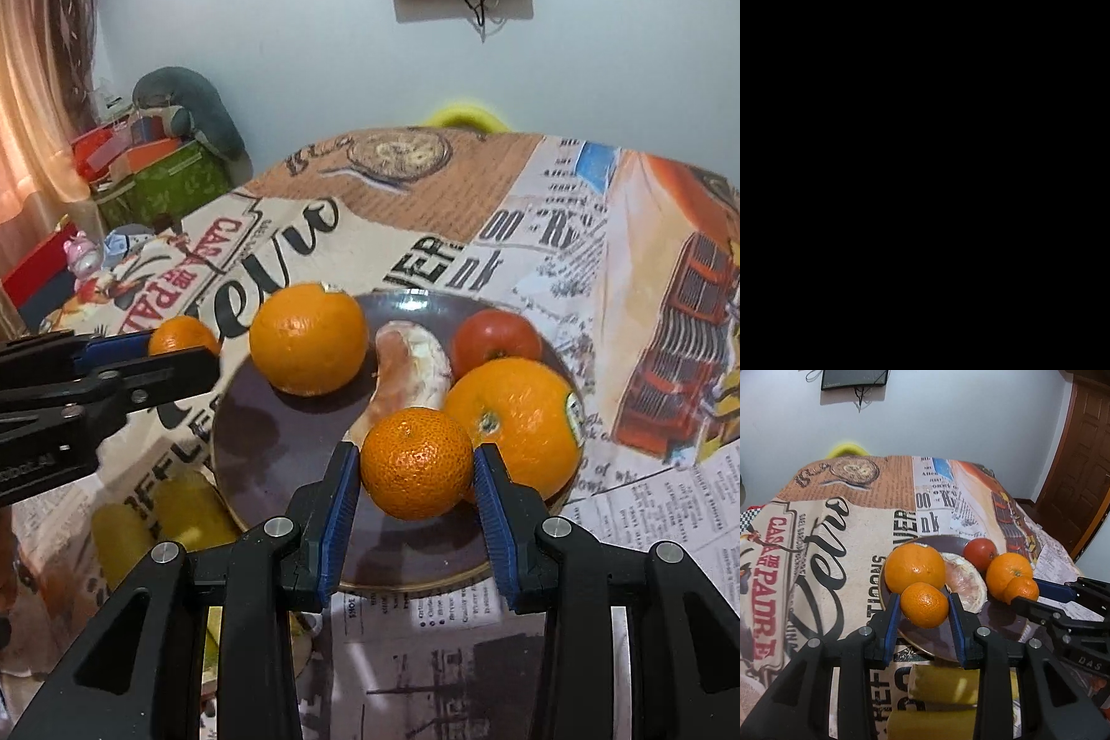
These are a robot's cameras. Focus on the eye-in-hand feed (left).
The breadth of the mandarin located at x=417, y=463 is about 0.033 metres.
In this image, the depth of the mandarin located at x=417, y=463 is roughly 0.106 metres.
In camera coordinates, the plate located at x=276, y=441 has a depth of 0.195 metres.
